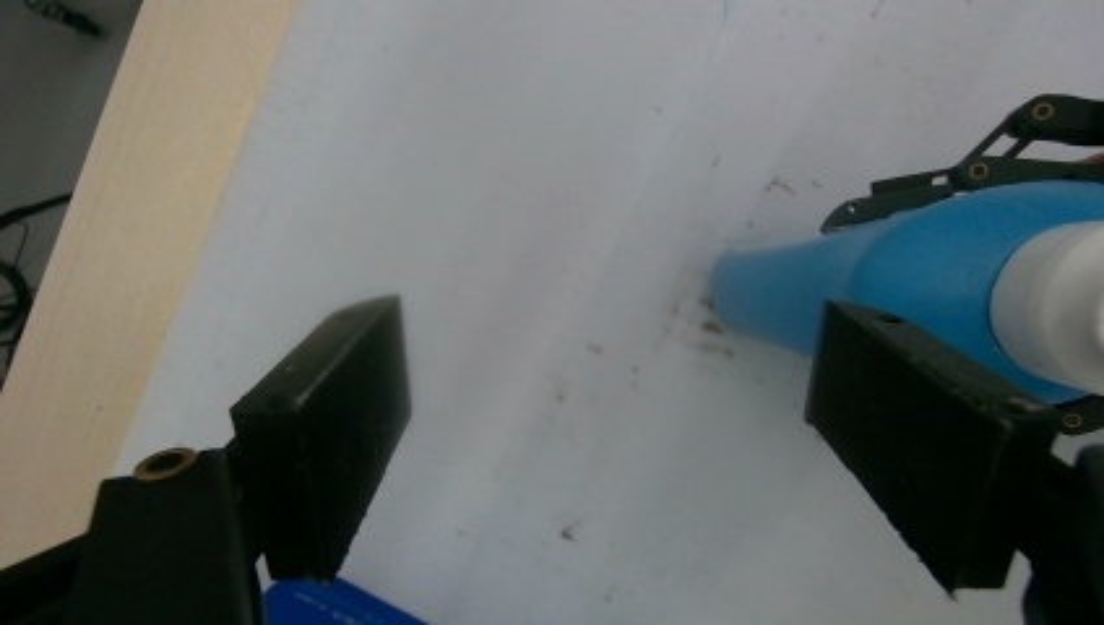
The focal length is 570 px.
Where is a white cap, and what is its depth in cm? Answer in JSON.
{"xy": [1048, 292], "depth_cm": 10.3}
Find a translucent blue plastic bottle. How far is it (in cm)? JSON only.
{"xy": [915, 264], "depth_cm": 12.7}
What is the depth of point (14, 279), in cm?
102.6
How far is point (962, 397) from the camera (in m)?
0.069
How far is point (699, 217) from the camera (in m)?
0.287
